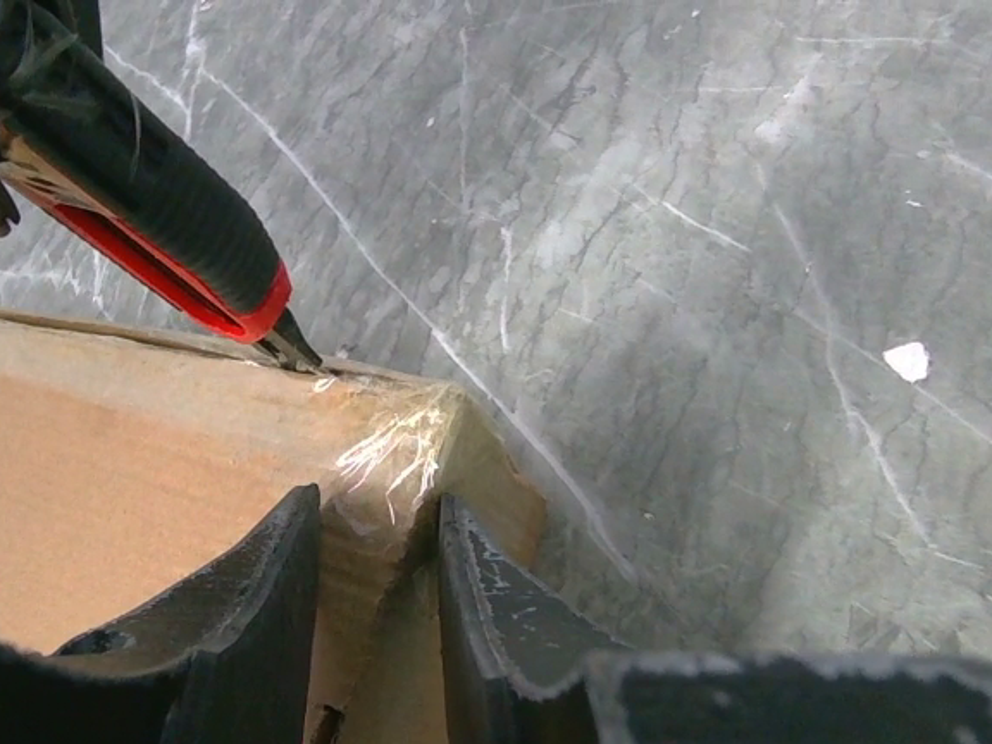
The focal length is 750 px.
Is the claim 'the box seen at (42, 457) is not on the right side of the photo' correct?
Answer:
Yes
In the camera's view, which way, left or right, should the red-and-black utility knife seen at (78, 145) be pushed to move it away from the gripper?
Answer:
Left
